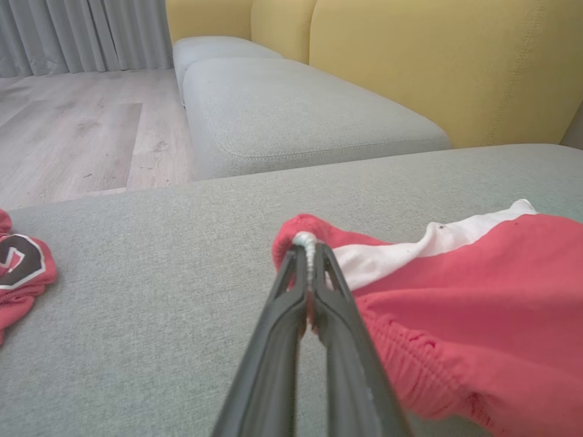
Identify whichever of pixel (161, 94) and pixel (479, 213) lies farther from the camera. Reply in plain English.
Pixel (161, 94) is further.
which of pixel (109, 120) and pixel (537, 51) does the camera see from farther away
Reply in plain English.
Farther: pixel (109, 120)
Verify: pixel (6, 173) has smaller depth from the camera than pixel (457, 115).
No
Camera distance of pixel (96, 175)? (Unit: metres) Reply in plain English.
Close to 1.21 meters.
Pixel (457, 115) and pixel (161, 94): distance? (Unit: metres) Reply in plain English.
Around 2.18 meters.
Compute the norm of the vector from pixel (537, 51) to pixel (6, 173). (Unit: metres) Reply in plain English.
Best guess: 1.77 meters.
